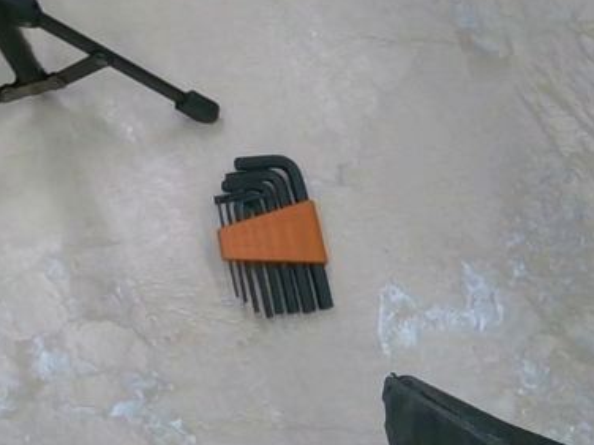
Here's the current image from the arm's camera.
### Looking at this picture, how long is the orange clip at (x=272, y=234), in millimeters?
It measures roughly 49 millimeters.

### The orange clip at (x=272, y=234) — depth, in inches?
Close to 13 inches.

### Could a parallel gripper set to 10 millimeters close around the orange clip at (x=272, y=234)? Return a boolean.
False

